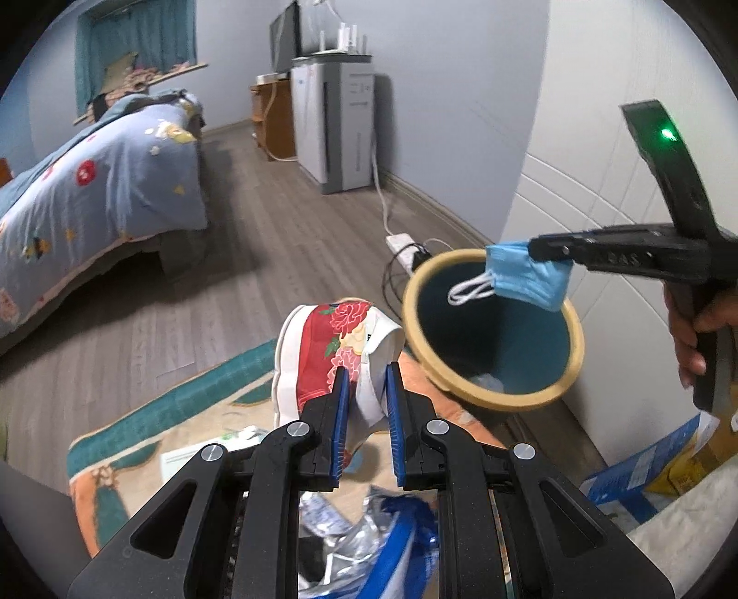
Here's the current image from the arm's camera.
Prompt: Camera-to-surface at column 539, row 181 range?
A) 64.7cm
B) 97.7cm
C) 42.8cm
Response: C

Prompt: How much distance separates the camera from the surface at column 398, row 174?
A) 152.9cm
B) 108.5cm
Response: B

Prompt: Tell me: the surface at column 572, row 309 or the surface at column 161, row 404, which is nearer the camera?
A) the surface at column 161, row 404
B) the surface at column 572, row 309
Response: A

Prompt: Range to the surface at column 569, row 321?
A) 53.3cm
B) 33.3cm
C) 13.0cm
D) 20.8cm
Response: B

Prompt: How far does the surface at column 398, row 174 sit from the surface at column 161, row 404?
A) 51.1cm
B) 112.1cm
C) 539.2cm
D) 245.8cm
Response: B

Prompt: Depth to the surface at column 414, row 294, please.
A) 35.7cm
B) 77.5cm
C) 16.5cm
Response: A

